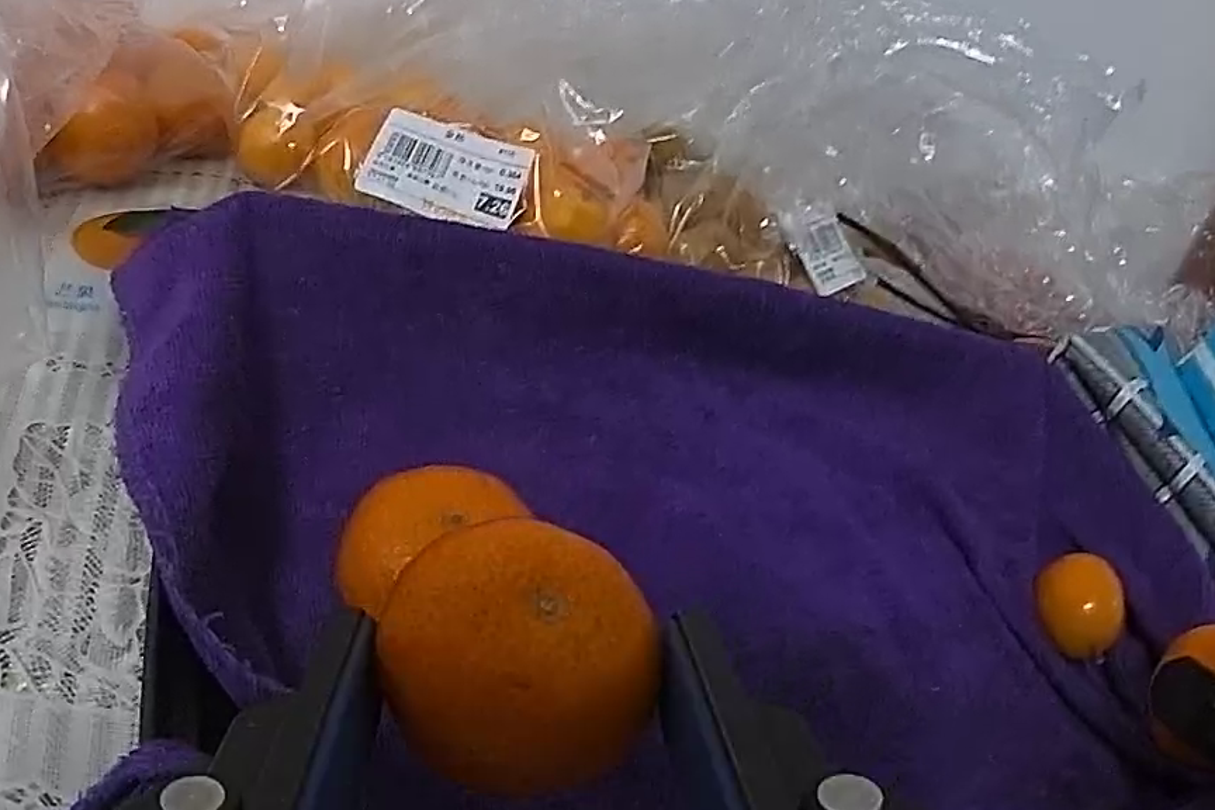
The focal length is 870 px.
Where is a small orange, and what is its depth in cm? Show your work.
Location: (519, 665)
Edge pixels: (381, 682), (656, 631)
Span in the image = sqrt((656 - 381)^2 + (682 - 631)^2) = 280 px
Actual span: about 3.7 cm
Distance from the camera = focal length * actual span / span in the image = 870 * 3.7 / 280 = 11.5 cm
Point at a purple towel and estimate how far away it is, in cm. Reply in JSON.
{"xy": [855, 488], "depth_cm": 26.2}
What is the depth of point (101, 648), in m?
0.153
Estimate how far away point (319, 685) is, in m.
0.098
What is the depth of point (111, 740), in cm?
13.9
